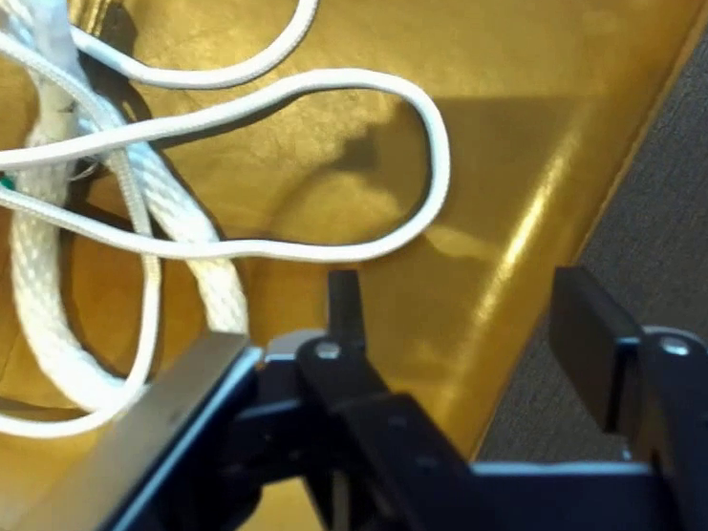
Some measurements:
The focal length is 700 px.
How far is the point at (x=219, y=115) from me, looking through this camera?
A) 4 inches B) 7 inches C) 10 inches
C

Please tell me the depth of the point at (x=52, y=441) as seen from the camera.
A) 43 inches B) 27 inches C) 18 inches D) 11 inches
D

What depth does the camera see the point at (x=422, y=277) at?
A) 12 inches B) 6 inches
A

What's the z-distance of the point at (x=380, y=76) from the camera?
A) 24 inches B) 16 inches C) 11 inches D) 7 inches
C

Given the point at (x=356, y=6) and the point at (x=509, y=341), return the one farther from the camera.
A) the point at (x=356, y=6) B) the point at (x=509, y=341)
B

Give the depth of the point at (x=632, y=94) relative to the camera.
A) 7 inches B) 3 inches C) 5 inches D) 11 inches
D

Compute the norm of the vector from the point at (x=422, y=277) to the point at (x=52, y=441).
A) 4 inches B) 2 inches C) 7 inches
C

